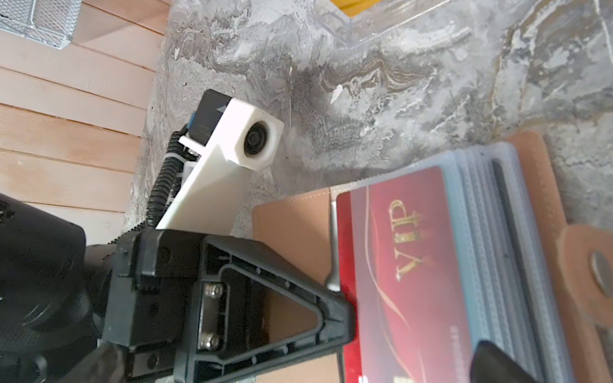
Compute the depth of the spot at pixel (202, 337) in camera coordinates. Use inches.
6.9 in
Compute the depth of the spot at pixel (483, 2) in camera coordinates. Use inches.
6.4 in
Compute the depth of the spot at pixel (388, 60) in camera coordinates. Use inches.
8.0 in
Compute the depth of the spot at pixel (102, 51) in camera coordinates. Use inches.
24.0 in
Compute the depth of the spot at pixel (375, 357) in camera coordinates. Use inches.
6.0 in
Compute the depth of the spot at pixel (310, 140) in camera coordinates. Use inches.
9.9 in
